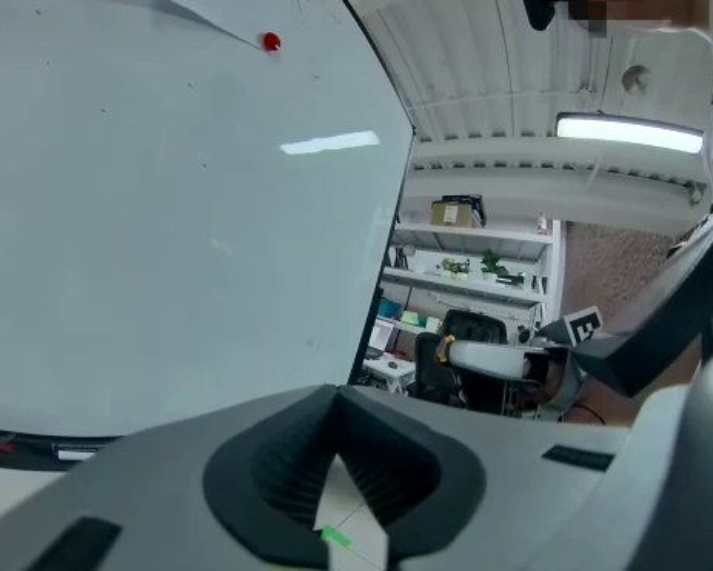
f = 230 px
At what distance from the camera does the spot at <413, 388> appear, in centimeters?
~130.5 centimeters.

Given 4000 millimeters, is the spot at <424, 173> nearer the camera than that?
Yes.

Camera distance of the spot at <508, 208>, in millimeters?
~2394 millimeters.

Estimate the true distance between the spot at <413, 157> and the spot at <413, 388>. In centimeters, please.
~241.9 centimeters.

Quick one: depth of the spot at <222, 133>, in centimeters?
~23.3 centimeters.

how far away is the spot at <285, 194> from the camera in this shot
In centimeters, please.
~34.7 centimeters.

